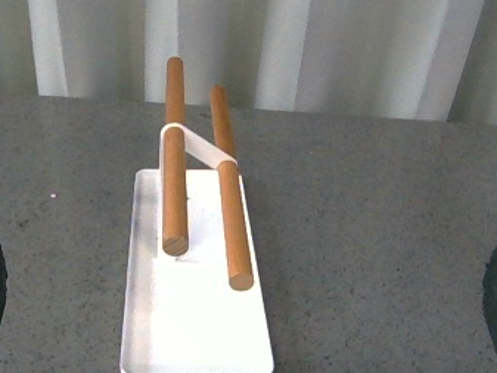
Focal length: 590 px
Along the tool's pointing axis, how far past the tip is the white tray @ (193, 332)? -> 23.1 cm
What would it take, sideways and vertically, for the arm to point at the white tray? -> Left 0.2 cm, down 26.8 cm
